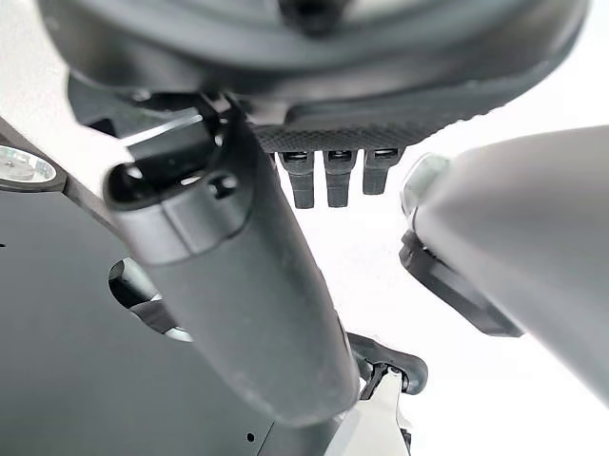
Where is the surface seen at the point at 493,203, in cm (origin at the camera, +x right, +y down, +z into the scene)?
(9.8, -1.6, 14.8)

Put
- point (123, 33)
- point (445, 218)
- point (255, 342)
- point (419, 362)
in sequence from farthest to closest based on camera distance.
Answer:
point (419, 362) → point (445, 218) → point (255, 342) → point (123, 33)

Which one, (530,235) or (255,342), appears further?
(530,235)

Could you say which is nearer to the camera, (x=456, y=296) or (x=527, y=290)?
(x=527, y=290)

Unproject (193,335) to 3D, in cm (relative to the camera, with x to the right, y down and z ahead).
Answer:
(-2.4, 2.2, 6.3)

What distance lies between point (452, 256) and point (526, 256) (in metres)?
0.04

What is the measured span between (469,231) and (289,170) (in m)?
0.10

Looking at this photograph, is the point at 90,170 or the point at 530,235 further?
the point at 90,170

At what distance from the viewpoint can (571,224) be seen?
0.12 meters

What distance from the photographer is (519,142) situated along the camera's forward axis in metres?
0.16

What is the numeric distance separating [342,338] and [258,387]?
25 millimetres

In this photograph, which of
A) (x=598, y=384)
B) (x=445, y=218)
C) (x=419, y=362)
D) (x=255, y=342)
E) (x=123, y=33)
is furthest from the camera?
(x=419, y=362)

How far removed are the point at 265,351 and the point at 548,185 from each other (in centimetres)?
14.6

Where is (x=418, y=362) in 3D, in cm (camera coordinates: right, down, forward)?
(20.6, 22.8, 51.1)

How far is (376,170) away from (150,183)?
10.2 cm

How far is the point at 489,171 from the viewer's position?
162 millimetres

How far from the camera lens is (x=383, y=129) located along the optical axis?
0.08 m

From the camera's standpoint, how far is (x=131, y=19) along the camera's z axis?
39 millimetres

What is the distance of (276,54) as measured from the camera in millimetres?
44

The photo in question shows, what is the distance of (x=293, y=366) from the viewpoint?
69 millimetres

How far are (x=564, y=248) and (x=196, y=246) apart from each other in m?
0.14

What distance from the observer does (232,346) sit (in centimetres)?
6.1

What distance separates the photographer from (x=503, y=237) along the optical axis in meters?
0.14
